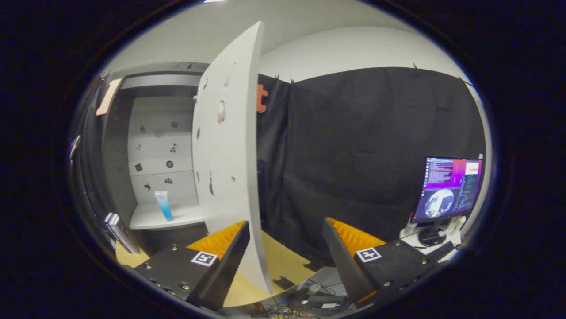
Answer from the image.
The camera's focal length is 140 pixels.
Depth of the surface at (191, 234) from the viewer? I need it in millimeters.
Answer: 527 millimeters or so.
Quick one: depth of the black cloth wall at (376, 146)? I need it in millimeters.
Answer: 619 millimeters from the camera.
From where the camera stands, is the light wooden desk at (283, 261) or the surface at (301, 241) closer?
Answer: Should be the light wooden desk at (283, 261).
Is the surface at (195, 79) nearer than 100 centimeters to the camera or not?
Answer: yes
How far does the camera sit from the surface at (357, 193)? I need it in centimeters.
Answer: About 70.9 centimeters.
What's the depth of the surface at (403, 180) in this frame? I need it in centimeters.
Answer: I'd say 52.4 centimeters.
